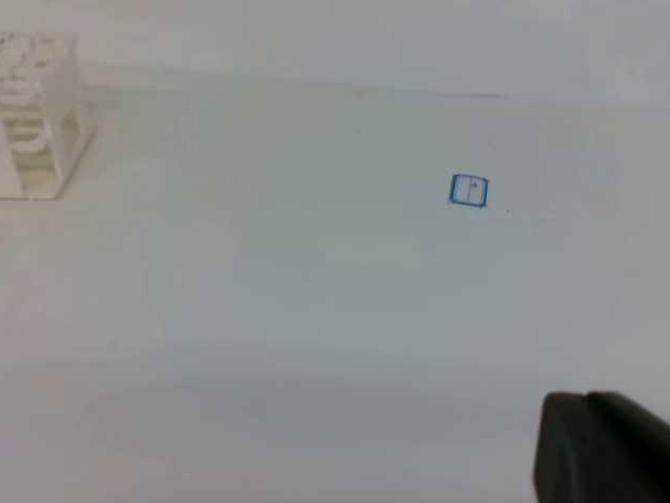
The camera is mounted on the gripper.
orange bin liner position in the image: orange bin liner not found
